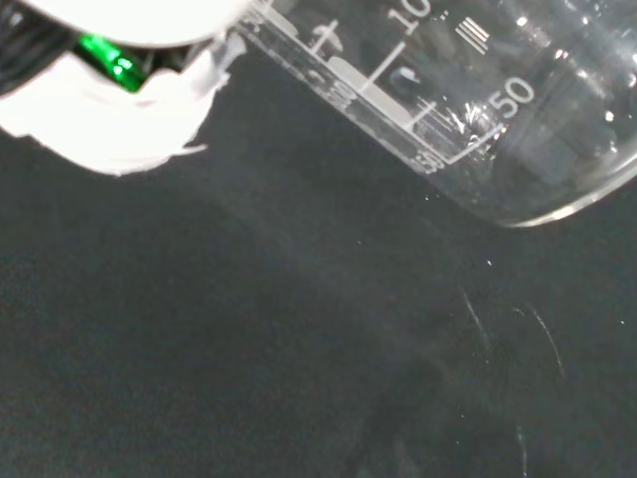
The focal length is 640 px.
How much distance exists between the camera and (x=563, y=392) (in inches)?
11.22

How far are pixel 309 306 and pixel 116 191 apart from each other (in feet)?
0.270

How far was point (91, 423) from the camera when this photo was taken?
0.213 meters

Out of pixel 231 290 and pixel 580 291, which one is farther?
pixel 580 291

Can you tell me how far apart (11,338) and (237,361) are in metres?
0.075

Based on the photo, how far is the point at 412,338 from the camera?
0.856ft

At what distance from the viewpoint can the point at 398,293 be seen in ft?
0.857

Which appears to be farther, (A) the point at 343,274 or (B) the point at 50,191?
(A) the point at 343,274

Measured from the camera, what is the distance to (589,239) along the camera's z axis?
301 mm

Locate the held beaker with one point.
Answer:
(469, 97)

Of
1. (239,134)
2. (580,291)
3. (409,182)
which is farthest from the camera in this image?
(580,291)

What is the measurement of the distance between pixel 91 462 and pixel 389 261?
131 millimetres

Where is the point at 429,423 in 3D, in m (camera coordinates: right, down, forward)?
(0.044, 0.074, 0.259)

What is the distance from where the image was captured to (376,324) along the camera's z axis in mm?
256

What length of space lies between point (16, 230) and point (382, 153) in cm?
14.1

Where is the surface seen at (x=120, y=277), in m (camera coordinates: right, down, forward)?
(-0.068, 0.013, 0.221)

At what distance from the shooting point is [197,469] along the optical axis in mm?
223

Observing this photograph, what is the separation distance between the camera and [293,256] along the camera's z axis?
0.246m
